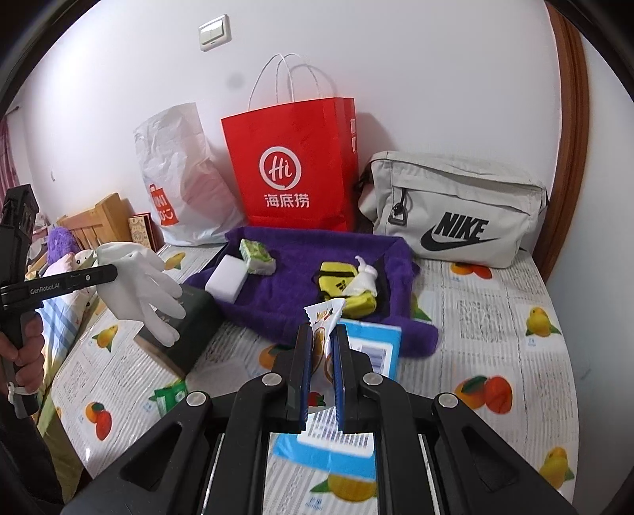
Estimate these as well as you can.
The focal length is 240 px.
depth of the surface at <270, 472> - 0.18 m
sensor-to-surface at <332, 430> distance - 0.17 m
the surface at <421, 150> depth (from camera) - 0.43 m
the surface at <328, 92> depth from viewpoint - 0.40 m
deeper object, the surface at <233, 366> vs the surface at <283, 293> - The surface at <283, 293>
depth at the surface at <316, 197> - 0.43 m
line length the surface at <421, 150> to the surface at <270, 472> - 0.58 m
